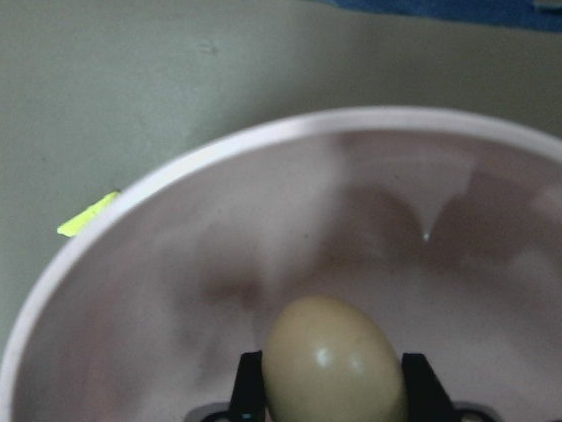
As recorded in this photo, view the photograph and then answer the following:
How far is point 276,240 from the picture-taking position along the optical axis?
0.146 m

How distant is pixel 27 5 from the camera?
0.134 m

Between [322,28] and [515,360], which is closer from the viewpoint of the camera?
[322,28]

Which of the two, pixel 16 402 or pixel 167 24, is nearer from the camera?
pixel 16 402

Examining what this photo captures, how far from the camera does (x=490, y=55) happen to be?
136 mm

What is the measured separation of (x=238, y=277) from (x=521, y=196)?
95 mm

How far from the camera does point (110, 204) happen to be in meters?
0.132

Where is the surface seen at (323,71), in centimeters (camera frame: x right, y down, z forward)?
(1.3, -4.2, 13.8)

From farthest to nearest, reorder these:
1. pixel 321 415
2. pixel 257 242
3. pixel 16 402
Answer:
pixel 257 242, pixel 321 415, pixel 16 402

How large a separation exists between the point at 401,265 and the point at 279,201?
4.6 centimetres

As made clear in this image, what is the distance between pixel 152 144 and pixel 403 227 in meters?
0.084

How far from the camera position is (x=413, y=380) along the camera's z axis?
133mm

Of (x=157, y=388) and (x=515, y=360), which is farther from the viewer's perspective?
(x=515, y=360)

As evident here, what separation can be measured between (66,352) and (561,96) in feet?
0.506

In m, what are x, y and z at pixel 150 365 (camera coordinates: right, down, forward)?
(-0.038, 0.045, 0.135)

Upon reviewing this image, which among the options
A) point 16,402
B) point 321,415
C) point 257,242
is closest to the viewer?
point 16,402

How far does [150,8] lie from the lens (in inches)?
5.26

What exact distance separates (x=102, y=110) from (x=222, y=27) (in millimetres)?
45

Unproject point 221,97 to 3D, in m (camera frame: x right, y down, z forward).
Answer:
(-0.018, -0.035, 0.140)

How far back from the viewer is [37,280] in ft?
0.521

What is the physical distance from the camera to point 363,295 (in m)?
0.153

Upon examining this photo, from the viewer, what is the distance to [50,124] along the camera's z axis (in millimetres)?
144

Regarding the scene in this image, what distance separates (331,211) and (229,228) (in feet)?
0.106
